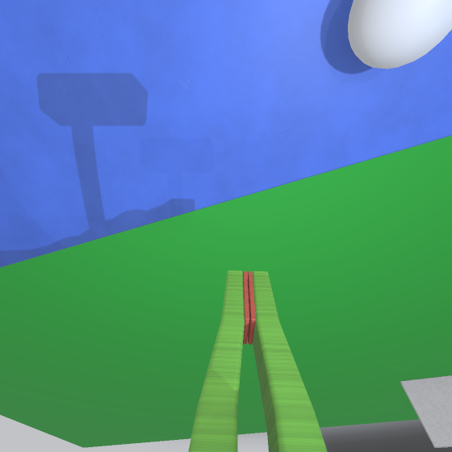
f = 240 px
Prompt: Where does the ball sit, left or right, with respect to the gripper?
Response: Right.

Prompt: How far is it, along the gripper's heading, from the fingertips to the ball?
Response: Still 4.1 inches.

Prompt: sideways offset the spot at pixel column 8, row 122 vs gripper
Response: Approximately 9.3 inches left.

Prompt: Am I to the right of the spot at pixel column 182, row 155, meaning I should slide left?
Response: Yep.

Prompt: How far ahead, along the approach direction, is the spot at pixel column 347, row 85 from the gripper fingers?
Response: 6.5 inches or so.

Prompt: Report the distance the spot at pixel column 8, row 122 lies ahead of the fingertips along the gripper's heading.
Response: Roughly 6.2 inches.

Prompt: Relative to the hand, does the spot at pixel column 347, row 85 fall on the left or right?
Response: Should be right.

